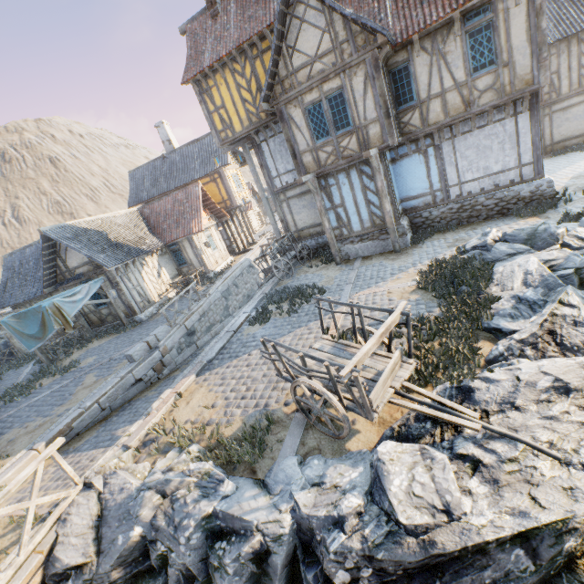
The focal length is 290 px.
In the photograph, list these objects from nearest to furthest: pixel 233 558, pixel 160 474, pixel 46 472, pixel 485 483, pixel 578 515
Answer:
pixel 578 515, pixel 485 483, pixel 233 558, pixel 160 474, pixel 46 472

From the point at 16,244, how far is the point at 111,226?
6449cm

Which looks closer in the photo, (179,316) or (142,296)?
(179,316)

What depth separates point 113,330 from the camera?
1681cm

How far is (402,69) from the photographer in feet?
34.6

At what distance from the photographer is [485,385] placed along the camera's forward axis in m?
4.14

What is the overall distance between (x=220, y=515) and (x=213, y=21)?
1882 centimetres

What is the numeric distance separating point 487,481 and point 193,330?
1301 cm

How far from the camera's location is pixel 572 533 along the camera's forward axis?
9.18 feet

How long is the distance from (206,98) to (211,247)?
396 inches

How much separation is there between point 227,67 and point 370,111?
23.9 feet

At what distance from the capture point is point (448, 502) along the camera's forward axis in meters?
3.27

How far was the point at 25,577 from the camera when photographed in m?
4.51

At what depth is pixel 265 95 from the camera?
11.2m

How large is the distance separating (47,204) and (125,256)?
242 ft

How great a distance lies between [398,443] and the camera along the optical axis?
395 cm

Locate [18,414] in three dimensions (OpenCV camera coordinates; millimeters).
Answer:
(-10156, 4561, 10852)

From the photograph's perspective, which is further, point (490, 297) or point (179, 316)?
point (179, 316)

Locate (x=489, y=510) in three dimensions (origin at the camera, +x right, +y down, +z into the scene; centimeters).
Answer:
(212, 235, 314)

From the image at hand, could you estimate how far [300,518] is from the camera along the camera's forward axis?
12.6 feet

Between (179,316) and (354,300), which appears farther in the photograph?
(179,316)

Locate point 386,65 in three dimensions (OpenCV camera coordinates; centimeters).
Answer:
(342, -821, 1058)

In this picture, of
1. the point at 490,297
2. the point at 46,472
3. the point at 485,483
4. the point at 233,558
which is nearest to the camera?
the point at 485,483
